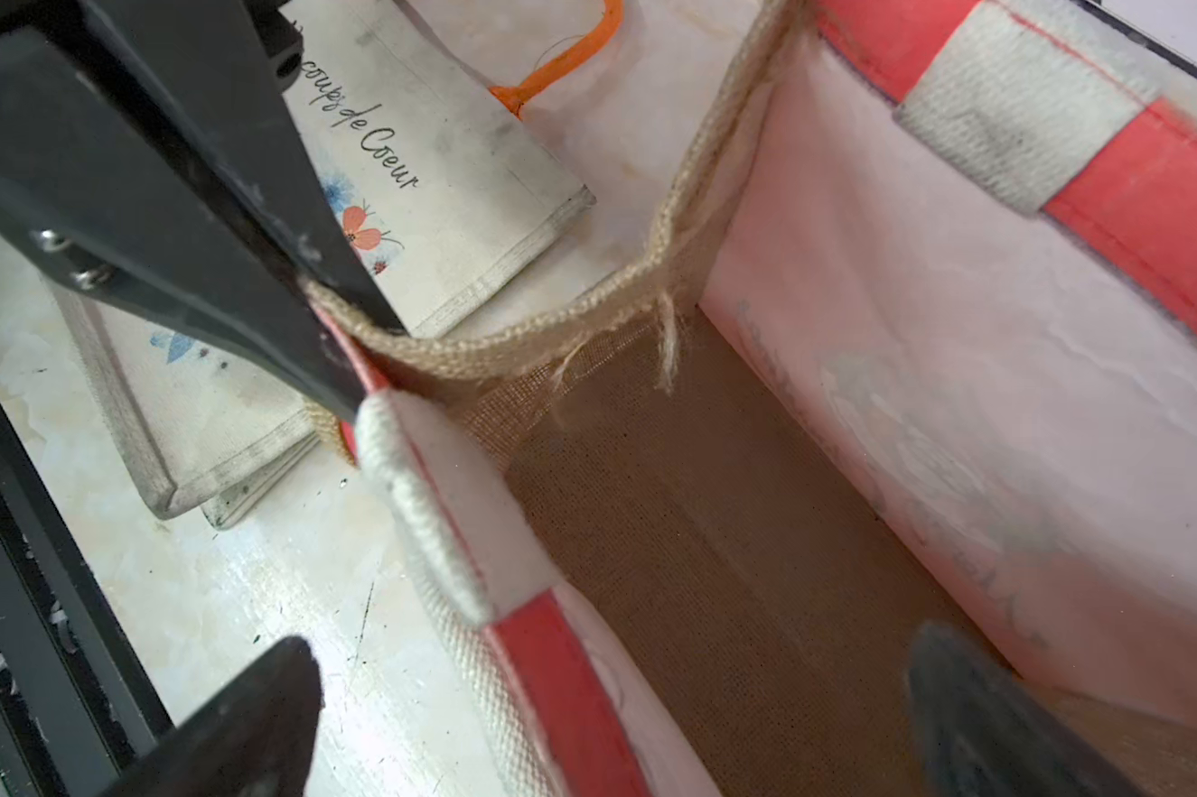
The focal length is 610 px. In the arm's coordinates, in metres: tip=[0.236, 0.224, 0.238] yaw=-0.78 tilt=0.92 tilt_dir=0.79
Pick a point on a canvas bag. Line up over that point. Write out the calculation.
Canvas bag: at (699, 514)
Going straight down, the gripper lands at: (615, 650)
Offset right in the image ~ 0.043 m
Offset up in the image ~ 0.061 m
Image right, in the arm's axes = (cos(yaw), sin(yaw)) = (cos(-0.78), sin(-0.78)) = (0.711, -0.703)
Image up, in the arm's axes = (-sin(yaw), cos(yaw)) = (0.703, 0.711)
Move = offset right * image right + offset up * image up = 0.043 * (0.711, -0.703) + 0.061 * (0.703, 0.711) = (0.073, 0.013) m
Target = tip + move = (0.236, 0.224) + (0.073, 0.013) = (0.309, 0.237) m
Distance to move = sqrt(0.073**2 + 0.013**2) = 0.074 m
Already lined up (within 0.02 m)? 0.074 >= 0.02, so no
